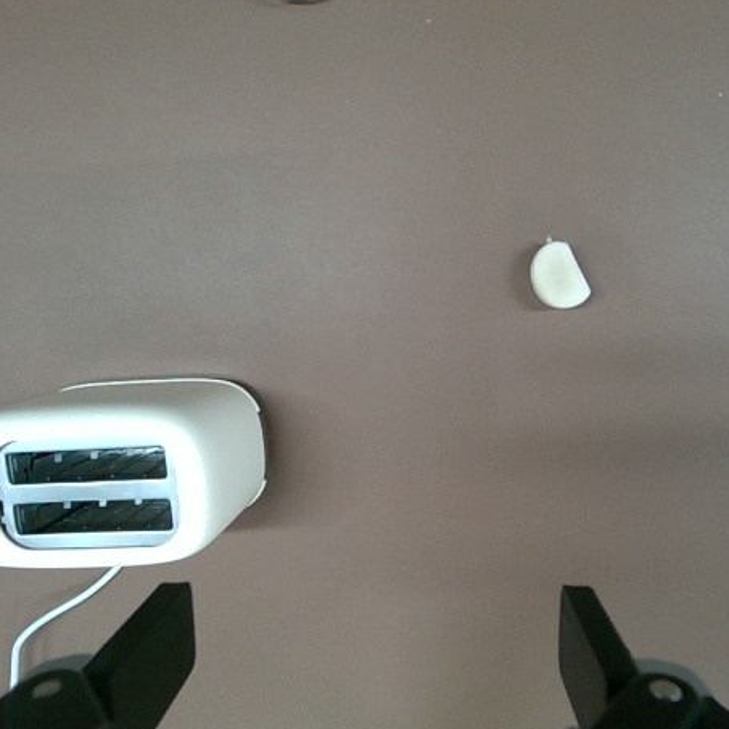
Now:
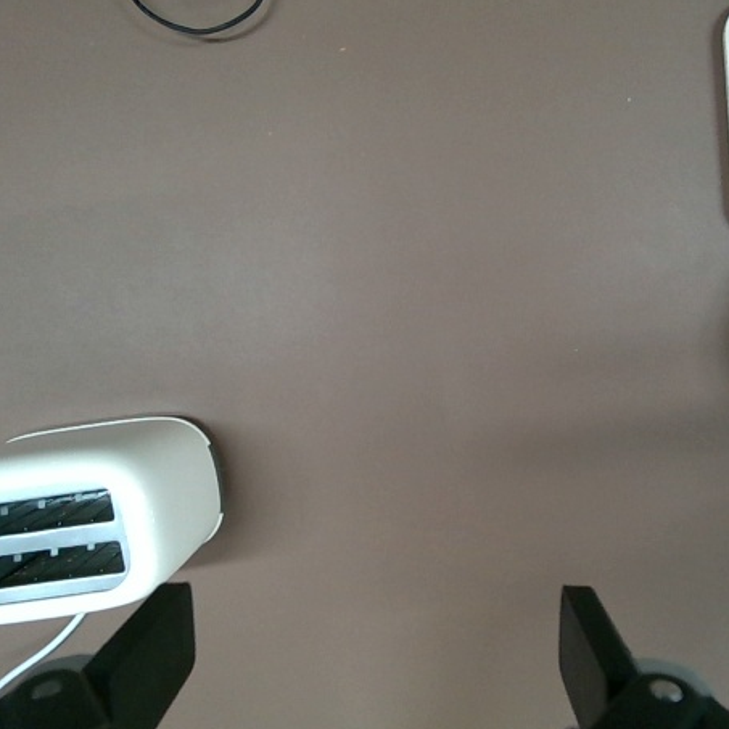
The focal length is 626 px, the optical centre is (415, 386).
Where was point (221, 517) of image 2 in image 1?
[264, 483]
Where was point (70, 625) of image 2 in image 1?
[107, 575]
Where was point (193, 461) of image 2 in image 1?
[243, 427]
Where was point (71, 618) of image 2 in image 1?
[110, 569]
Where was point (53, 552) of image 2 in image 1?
[102, 503]
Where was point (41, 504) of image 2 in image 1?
[93, 455]
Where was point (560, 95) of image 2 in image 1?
[648, 85]
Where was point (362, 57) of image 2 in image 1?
[448, 30]
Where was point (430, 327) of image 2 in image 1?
[490, 313]
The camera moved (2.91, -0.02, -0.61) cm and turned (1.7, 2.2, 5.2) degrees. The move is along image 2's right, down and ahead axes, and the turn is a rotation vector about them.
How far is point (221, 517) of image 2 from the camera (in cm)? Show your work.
Match in image 1: (264, 483)
Lens distortion: small
Corrected for the turn = (264, 483) rotated by (-1.7, -2.2, -5.2) degrees = (248, 518)
Parallax in x = 248 - 221 = 27 px
Pixels from centre = 248 - 415 = -167 px
Depth = (focal length * move right - pixels from centre * move ahead) / parallax = (626 * 2.91 - (-167) * (-0.61)) / 27 = (1821.66 - 101.87) / 27 = 1719.79 / 27 = 63.7 cm
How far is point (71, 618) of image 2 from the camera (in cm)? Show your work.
Match in image 1: (110, 569)
Lens distortion: small
Corrected for the turn = (110, 569) rotated by (-1.7, -2.2, -5.2) degrees = (96, 622)
Parallax in x = 96 - 71 = 25 px
Pixels from centre = 96 - 415 = -319 px
Depth = (focal length * move right - pixels from centre * move ahead) / parallax = (626 * 2.91 - (-319) * (-0.61)) / 25 = (1821.66 - 194.59) / 25 = 1627.07 / 25 = 65.1 cm
